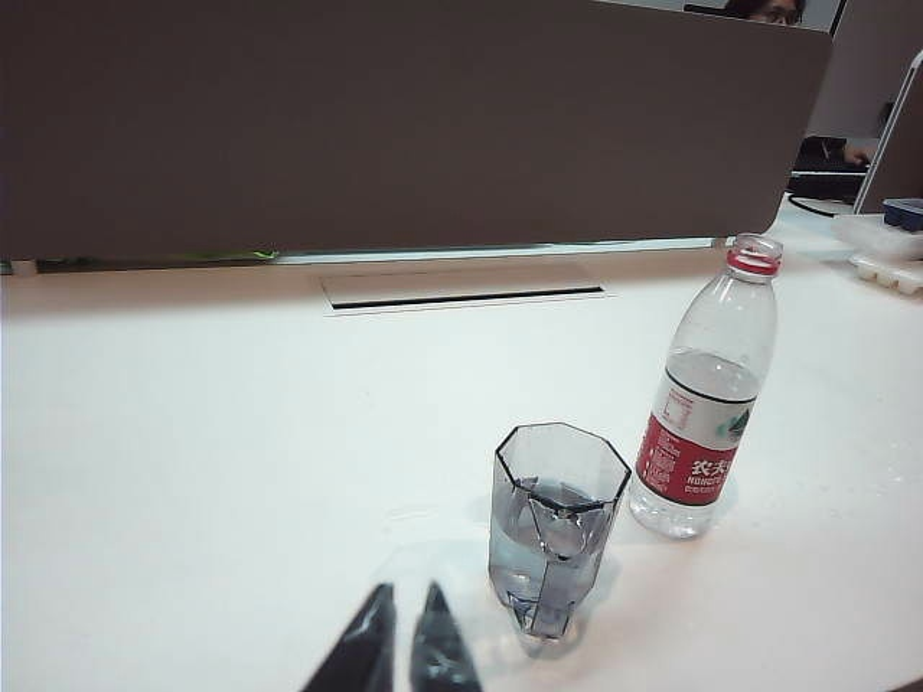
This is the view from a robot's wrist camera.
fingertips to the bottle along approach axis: 29.7 centimetres.
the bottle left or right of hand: Right.
